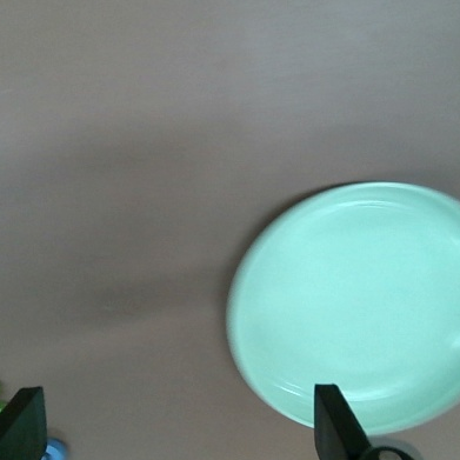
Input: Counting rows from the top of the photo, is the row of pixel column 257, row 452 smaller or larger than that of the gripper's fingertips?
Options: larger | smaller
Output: larger
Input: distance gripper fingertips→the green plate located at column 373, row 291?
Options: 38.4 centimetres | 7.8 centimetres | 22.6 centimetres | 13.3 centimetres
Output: 22.6 centimetres
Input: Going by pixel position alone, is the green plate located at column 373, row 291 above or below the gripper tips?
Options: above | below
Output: above
